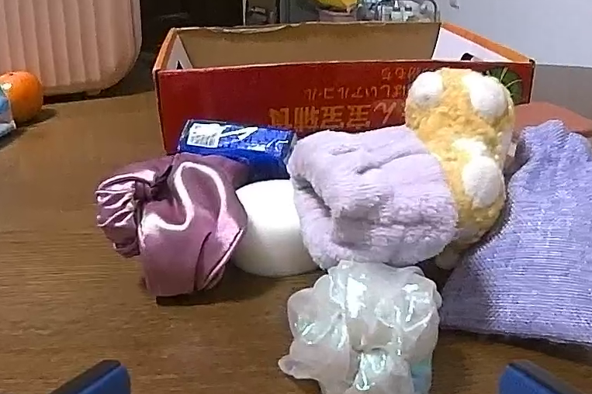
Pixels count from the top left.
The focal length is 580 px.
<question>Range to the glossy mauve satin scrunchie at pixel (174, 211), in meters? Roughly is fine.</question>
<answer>0.28 meters</answer>
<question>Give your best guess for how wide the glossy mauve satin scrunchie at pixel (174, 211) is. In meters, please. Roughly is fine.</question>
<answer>0.07 meters</answer>
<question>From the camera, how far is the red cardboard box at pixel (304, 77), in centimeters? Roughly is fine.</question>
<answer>45 centimeters</answer>
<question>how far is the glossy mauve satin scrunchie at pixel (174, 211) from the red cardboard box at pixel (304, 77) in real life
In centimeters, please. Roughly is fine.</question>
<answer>21 centimeters</answer>
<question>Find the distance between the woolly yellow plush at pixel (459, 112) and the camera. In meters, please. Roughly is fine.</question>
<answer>0.29 meters</answer>
